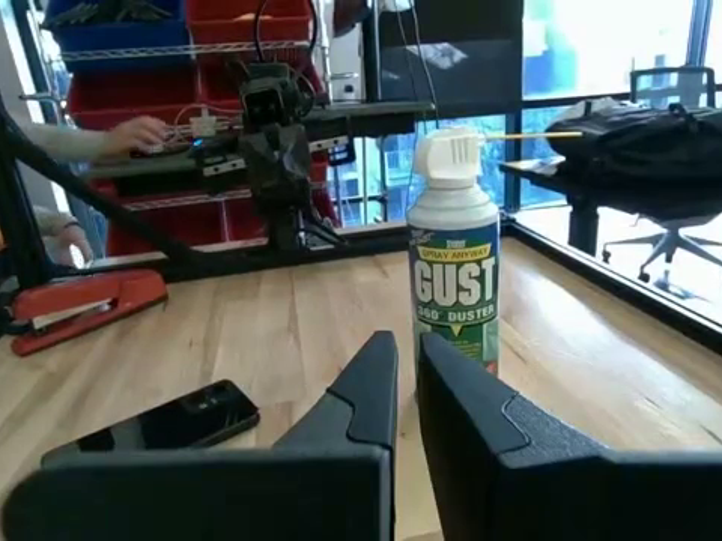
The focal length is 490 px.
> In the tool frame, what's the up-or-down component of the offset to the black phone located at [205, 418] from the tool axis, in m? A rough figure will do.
down by 0.19 meters
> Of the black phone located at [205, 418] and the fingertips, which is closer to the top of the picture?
the fingertips
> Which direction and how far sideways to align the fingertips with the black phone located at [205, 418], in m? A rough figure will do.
left by 0.14 meters
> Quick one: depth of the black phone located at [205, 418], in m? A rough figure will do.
0.39 meters
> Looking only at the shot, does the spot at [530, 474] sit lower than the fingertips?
yes
